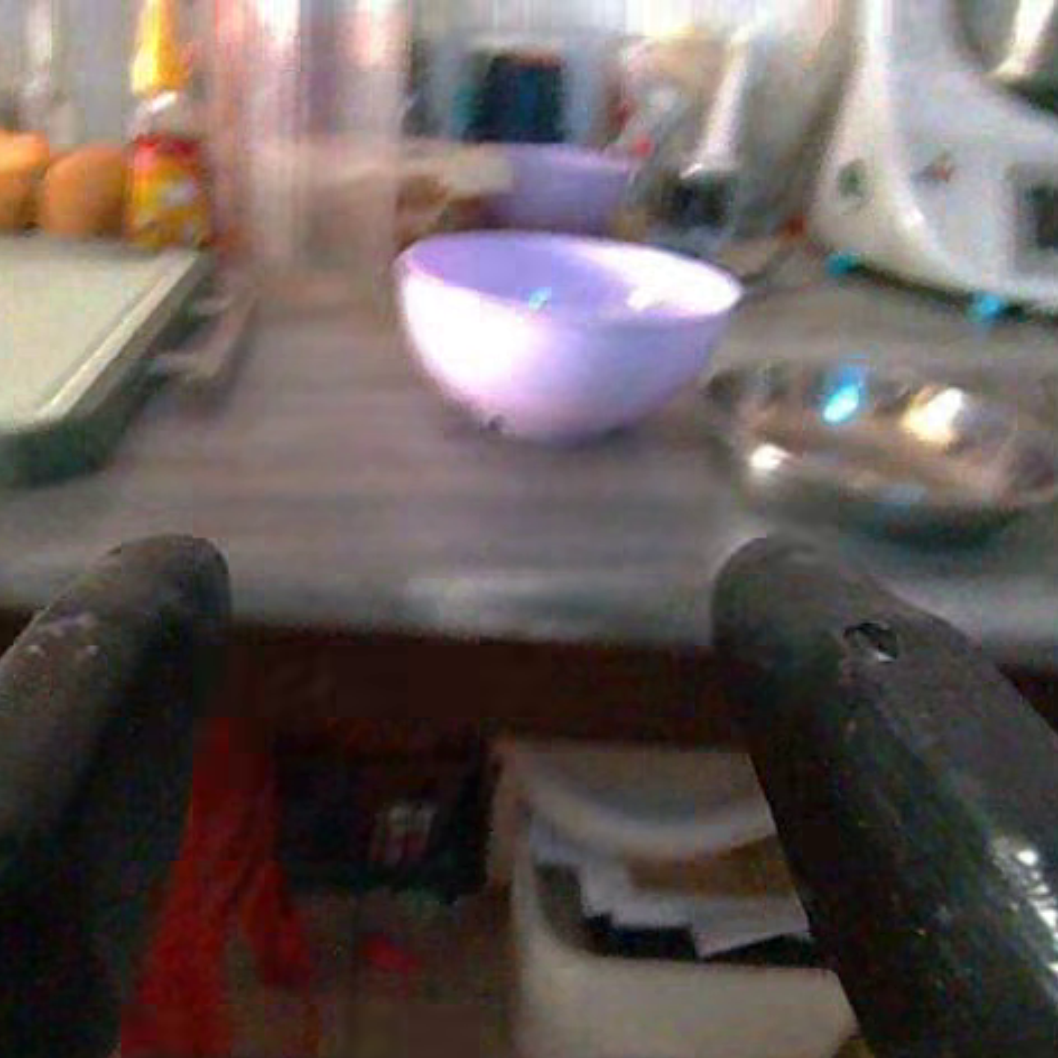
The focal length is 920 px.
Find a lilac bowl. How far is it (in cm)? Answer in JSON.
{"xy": [559, 337], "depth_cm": 32.2}
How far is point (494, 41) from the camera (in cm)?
78.7
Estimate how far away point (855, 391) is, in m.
0.392
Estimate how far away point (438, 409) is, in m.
0.394
